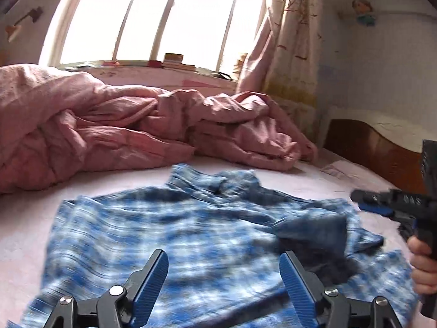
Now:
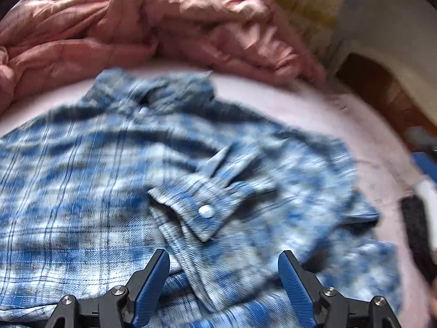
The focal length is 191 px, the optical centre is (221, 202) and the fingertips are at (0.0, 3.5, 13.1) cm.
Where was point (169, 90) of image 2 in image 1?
[231, 183]
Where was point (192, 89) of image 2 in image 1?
[247, 182]
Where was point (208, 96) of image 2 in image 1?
[256, 187]
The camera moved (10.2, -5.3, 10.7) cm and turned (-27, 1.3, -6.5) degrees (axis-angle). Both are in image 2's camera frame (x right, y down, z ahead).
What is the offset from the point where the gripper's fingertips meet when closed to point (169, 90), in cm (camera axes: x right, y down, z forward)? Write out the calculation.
In image 1: (231, 183)
Lens distortion: too large to triangulate
Estimated depth ≈ 23.6 cm
Right of the camera ≈ -7.5 cm
Down from the camera ≈ -16.2 cm
Offset = (right, down, depth) − fingertips = (-7.5, -16.2, 23.6) − (0.0, 3.5, 13.1) = (-7.5, -19.7, 10.5) cm
Between the fingers? no
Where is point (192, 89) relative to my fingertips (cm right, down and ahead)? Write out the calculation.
In image 1: (247, 182)
Lens distortion: too large to triangulate
Estimated depth ≈ 23.8 cm
Right of the camera ≈ -4.2 cm
Down from the camera ≈ -16.2 cm
Offset = (right, down, depth) − fingertips = (-4.2, -16.2, 23.8) − (0.0, 3.5, 13.1) = (-4.2, -19.7, 10.7) cm
Between the fingers? no
